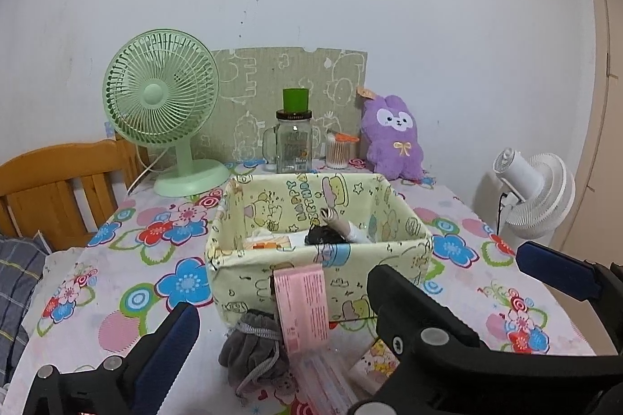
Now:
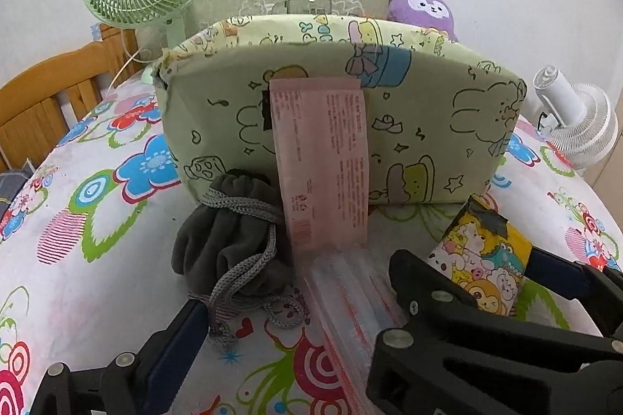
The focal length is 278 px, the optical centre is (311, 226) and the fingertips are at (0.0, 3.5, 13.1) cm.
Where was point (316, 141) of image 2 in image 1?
[298, 300]
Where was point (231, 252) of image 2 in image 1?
[256, 357]
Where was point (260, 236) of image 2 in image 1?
[270, 347]
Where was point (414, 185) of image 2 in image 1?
[361, 310]
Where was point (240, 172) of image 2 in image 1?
[257, 312]
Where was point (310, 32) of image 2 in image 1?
[294, 189]
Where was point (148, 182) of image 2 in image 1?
[185, 300]
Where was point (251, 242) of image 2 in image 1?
[266, 351]
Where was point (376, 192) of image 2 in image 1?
[336, 315]
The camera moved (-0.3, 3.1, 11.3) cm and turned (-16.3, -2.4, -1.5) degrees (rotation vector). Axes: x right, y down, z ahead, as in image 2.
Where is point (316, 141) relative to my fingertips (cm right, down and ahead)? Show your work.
Same point in image 1: (298, 300)
Lens distortion: small
Without the rotation = (298, 300) rotated by (16.3, 2.4, 1.5) degrees = (309, 219)
Shift in y = 219 - 141 = 78 px
Pixels from centre = 219 - 226 = -7 px
Depth = (focal length * move down - pixels from centre * move ahead) / shift = (278 * 3.1 - (-7) * 11.3) / 78 = (861.8 - (-79.1)) / 78 = 940.9 / 78 = 12.1 cm
Right of the camera = (x - centre x) * depth / focal length = (316 - 311) * 12.1 / 278 = 0.2 cm
Down from the camera = (y - centre y) * depth / focal length = (141 - 226) * 12.1 / 278 = -3.7 cm
From the fingertips = (right, down, depth) - fingertips = (0.2, -3.7, 12.1) - (0.0, 3.5, 13.1) = (0.2, -7.2, -1.0) cm
Would the fingertips close on that exact spot? no
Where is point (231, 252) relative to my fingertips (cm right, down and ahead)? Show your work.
Same point in image 1: (256, 357)
Lens distortion: too large to triangulate
Depth: about 11.2 cm
Right of the camera = (x - centre x) * depth / focal length = (231 - 311) * 11.2 / 278 = -3.2 cm
Down from the camera = (y - centre y) * depth / focal length = (252 - 226) * 11.2 / 278 = 1.0 cm
From the fingertips = (right, down, depth) - fingertips = (-3.2, 1.0, 11.2) - (0.0, 3.5, 13.1) = (-3.2, -2.5, -1.9) cm
Would the fingertips close on that exact spot? no
